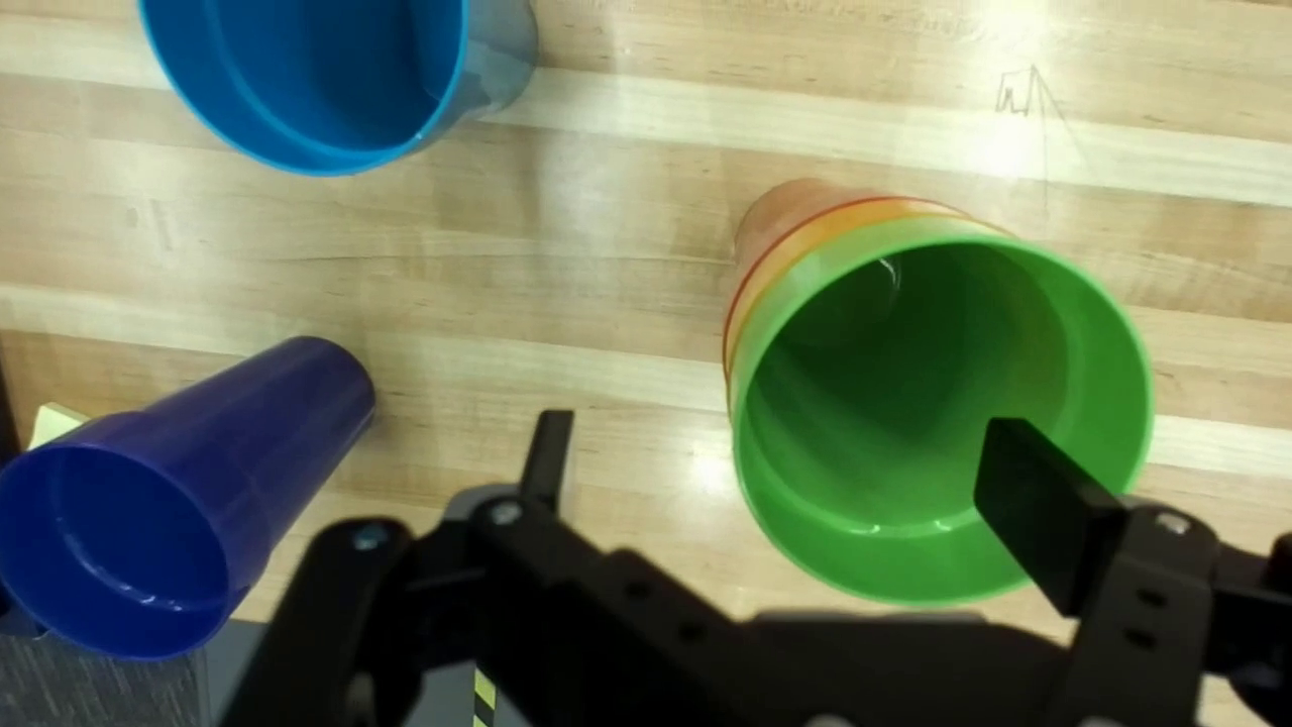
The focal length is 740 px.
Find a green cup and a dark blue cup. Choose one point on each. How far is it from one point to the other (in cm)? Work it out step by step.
Green cup: pixel (931, 329), depth ≈ 27.6 cm
Dark blue cup: pixel (154, 503), depth ≈ 31.5 cm
Offset in the image plane ≈ 32.3 cm
Depth offset = 31.5 - 27.6 = 3.9 cm
Distance = √(offset in the image plane² + depth offset²) = √(32.3² + 3.9²) = 32.5 cm
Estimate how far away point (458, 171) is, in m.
0.35
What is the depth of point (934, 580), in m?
0.18
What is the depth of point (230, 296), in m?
0.38
